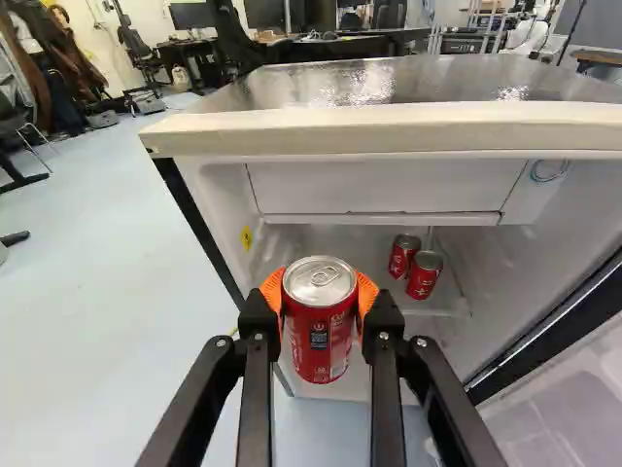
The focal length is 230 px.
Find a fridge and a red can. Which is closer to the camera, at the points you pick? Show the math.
Fridge: at (506, 184), depth ≈ 27.5 cm
Red can: at (426, 268), depth ≈ 44.4 cm
Depths: 27.5 < 44.4
Closer to the camera: fridge
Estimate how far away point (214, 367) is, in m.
0.11
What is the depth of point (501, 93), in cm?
21.0
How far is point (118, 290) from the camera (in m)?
1.09
